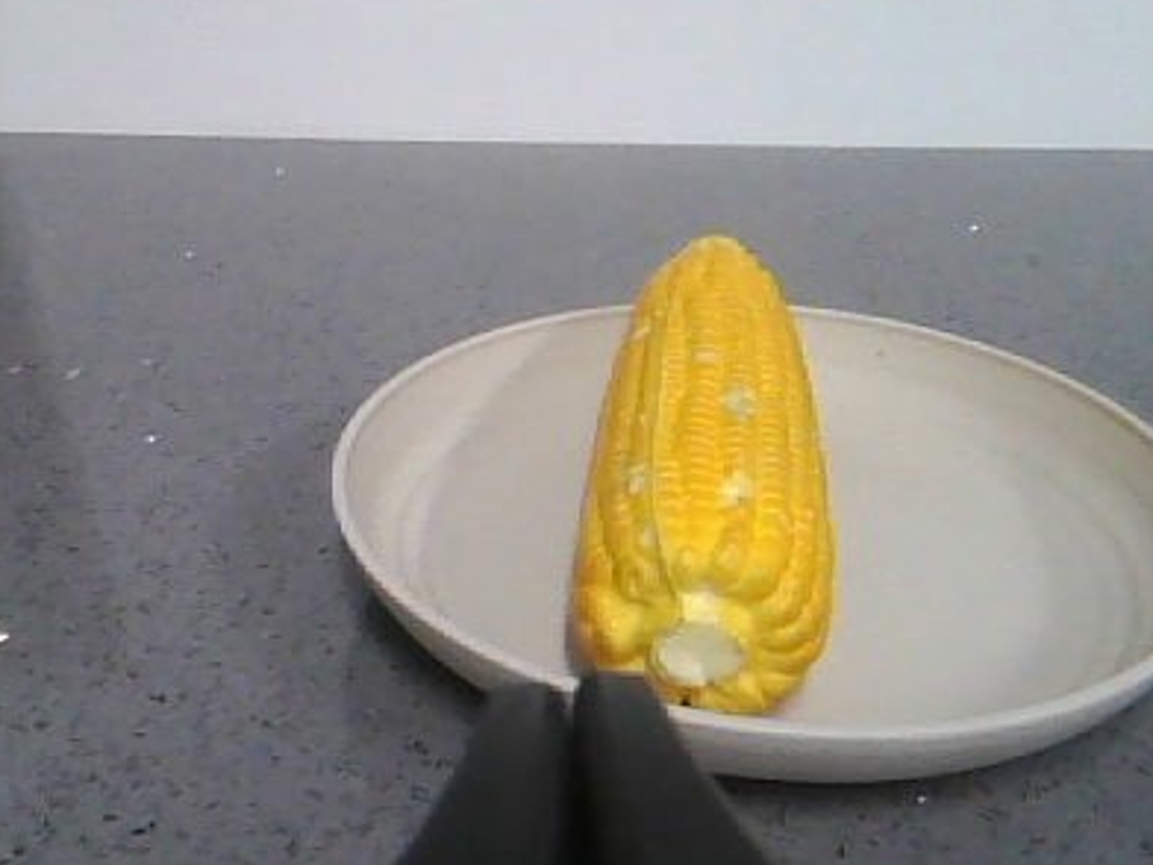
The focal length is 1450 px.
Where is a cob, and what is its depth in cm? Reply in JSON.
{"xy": [704, 539], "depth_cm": 26.7}
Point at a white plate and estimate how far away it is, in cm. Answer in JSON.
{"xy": [1030, 545], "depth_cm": 33.6}
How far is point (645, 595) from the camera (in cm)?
26.8
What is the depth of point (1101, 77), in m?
0.658
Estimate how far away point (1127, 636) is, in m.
0.292
